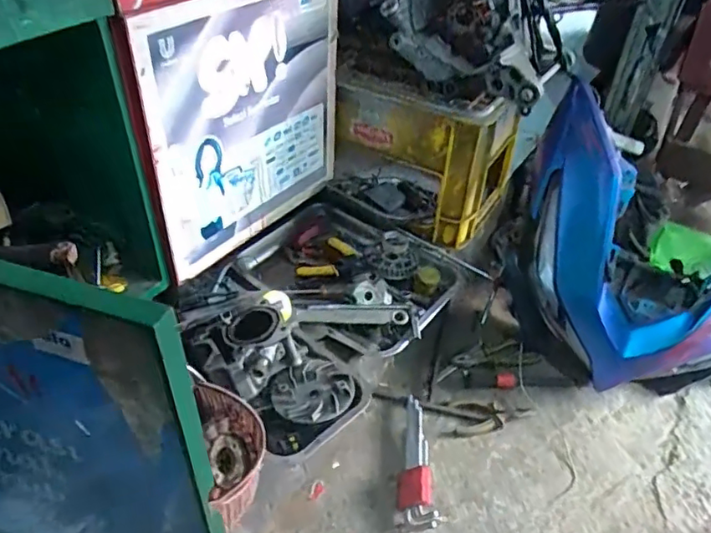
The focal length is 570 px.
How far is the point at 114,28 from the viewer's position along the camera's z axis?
0.585 m

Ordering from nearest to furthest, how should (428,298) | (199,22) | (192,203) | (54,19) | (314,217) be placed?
(54,19)
(199,22)
(192,203)
(428,298)
(314,217)

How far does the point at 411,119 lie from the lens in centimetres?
95.1

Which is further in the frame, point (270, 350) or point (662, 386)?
point (662, 386)

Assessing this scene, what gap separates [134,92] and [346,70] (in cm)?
37.6

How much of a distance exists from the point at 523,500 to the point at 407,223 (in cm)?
51.1

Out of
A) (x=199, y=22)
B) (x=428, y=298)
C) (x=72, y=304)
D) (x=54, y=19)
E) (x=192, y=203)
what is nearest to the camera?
(x=72, y=304)

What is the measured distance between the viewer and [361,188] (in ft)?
3.631

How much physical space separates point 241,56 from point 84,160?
0.251 metres

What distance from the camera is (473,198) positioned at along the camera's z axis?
3.374ft

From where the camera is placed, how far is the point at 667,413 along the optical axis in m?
0.960

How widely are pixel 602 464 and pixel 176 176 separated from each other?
2.517 feet

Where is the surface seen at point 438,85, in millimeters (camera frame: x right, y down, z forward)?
(137, -299, 936)

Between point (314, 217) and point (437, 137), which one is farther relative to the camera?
point (314, 217)

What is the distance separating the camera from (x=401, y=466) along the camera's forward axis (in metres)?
0.850

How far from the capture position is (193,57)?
2.267 ft

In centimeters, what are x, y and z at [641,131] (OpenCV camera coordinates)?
(66.0, -31.1, 130.6)

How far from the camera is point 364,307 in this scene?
89.6cm

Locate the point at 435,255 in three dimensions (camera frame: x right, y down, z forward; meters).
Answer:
(0.143, -0.020, 1.014)

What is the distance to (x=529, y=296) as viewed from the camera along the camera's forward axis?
1.034 meters

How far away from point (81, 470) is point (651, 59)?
4.169 feet

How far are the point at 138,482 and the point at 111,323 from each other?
0.168m

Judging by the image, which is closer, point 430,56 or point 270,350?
point 270,350
